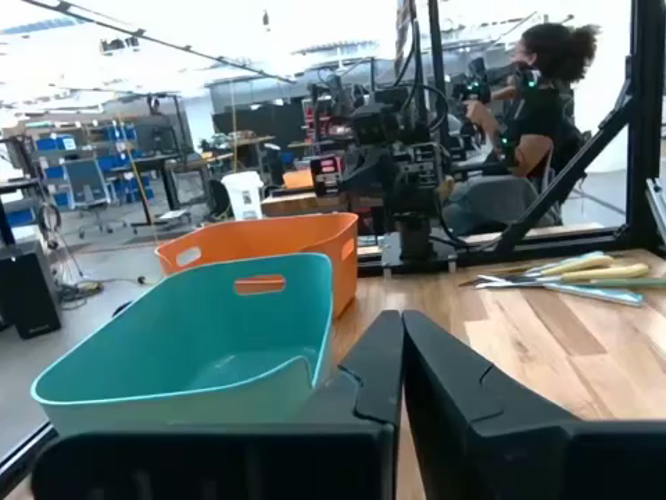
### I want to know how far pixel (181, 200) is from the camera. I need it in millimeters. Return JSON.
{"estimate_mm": 5746}

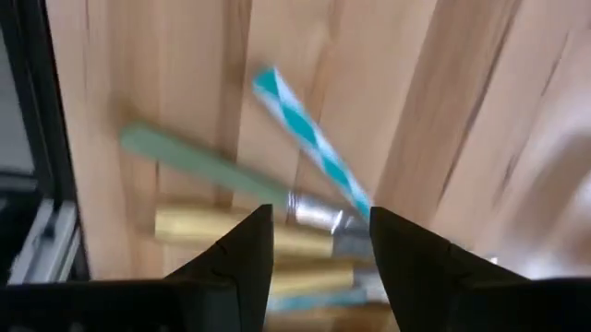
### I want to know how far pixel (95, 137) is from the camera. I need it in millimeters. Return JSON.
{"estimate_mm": 163}

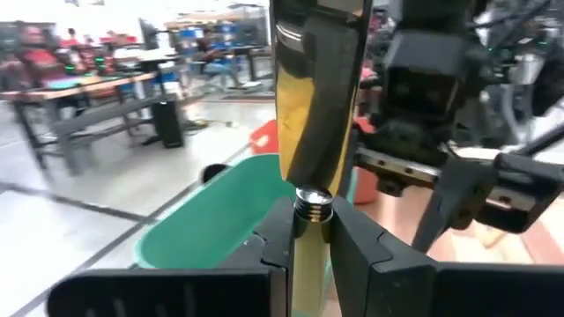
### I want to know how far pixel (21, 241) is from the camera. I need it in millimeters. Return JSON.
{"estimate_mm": 1988}

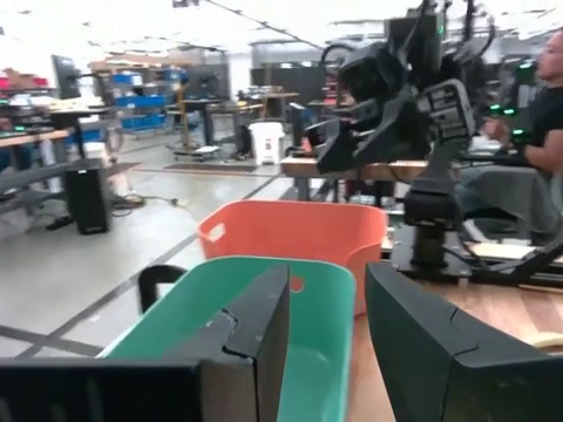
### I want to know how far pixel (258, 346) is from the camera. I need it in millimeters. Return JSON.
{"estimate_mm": 60}

